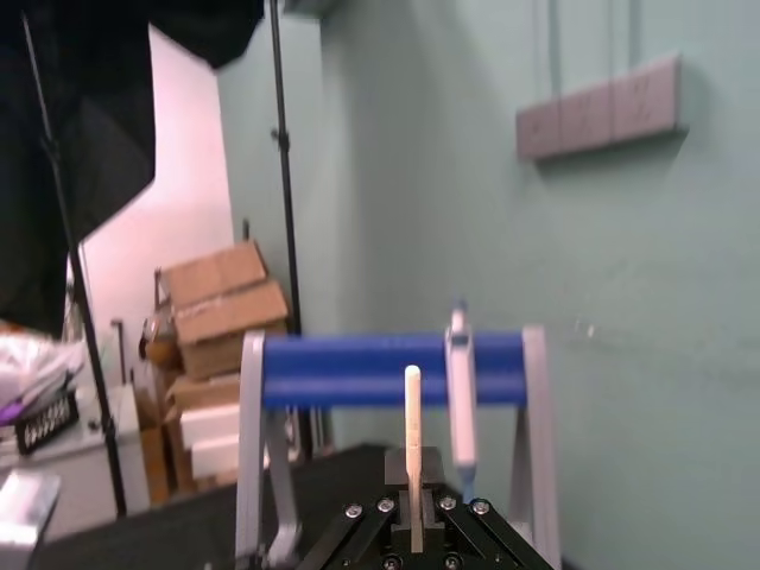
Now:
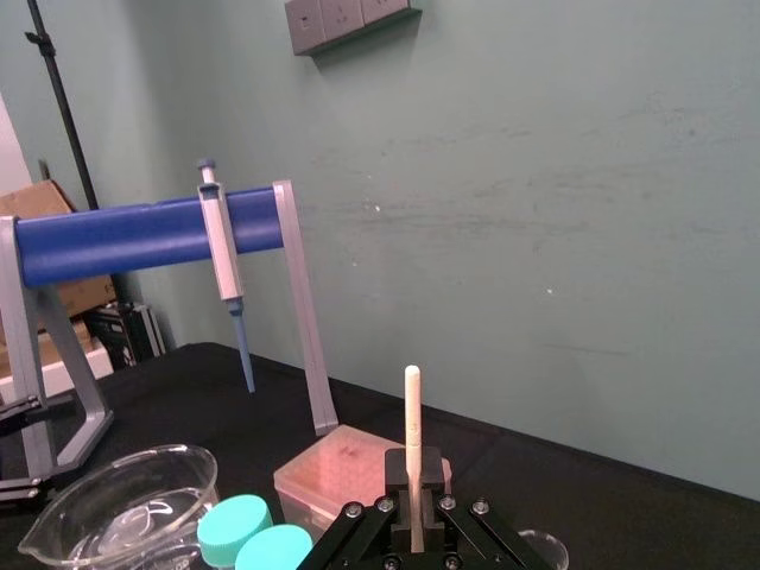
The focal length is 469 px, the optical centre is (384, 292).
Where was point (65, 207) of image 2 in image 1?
[261, 271]
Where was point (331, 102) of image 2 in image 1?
[551, 211]
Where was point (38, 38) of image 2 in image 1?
[279, 134]
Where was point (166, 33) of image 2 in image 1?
[380, 126]
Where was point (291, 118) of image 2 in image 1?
[499, 219]
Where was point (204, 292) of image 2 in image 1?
hidden
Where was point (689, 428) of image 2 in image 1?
out of view
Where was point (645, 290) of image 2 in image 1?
out of view
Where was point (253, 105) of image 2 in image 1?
[458, 201]
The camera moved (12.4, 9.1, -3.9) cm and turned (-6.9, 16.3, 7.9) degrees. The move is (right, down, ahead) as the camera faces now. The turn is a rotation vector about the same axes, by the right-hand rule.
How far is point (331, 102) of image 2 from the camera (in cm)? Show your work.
Same point in image 1: (551, 211)
Lens distortion: small
Without the rotation = (551, 211) rotated by (6.9, -16.3, -7.9) degrees = (398, 144)
Parallax in x = 398 − 331 = 67 px
Pixels from centre = 398 − 384 = 14 px
Depth = (focal length × move right − pixels from centre × move ahead) / parallax = (469 × 12.4 − 14 × (-3.9)) / 67 = (5815.6 − (-54.6)) / 67 = 5870.2 / 67 = 87.6 cm
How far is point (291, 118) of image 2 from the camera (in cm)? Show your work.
Same point in image 1: (499, 219)
Lens distortion: small
Without the rotation = (499, 219) rotated by (6.9, -16.3, -7.9) degrees = (350, 156)
Parallax in x = 350 − 291 = 59 px
Pixels from centre = 350 − 384 = -34 px
Depth = (focal length × move right − pixels from centre × move ahead) / parallax = (469 × 12.4 − (-34) × (-3.9)) / 59 = (5815.6 − 132.6) / 59 = 5683 / 59 = 96.3 cm
